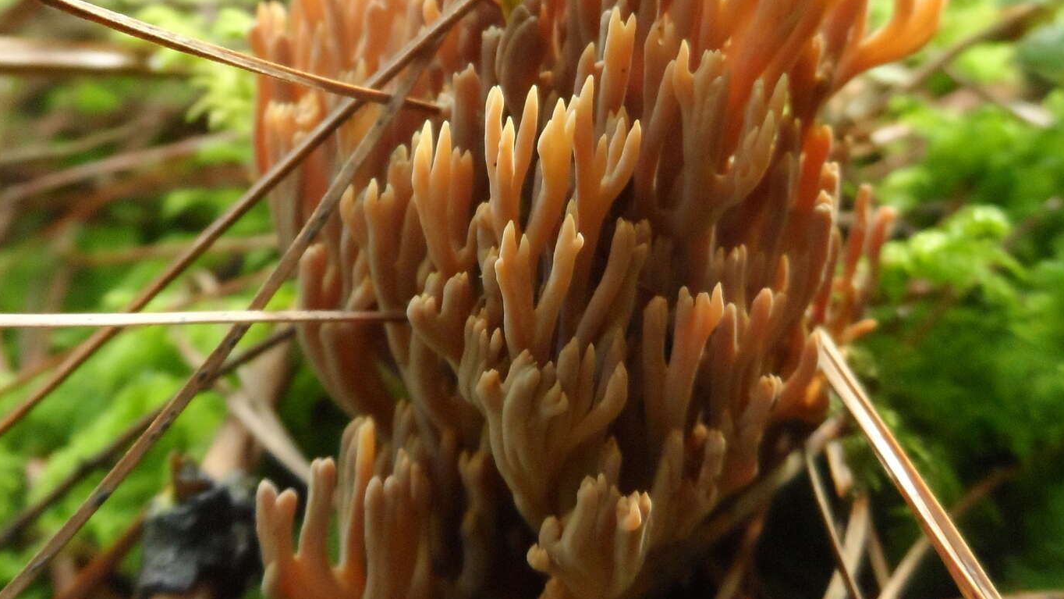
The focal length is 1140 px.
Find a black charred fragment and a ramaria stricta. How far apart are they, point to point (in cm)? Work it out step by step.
Black charred fragment: at (203, 541), depth ≈ 8.9 cm
Ramaria stricta: at (575, 192), depth ≈ 7.6 cm
Difference in the image plane ≈ 4.0 cm
Depth difference = 8.9 − 7.6 = 1.3 cm
Total distance = √(difference in the image plane² + depth difference²) = √(4.0² + 1.3²) = 4.2 cm
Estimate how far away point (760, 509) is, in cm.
9.2
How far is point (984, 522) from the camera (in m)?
0.096
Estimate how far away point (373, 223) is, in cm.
8.0
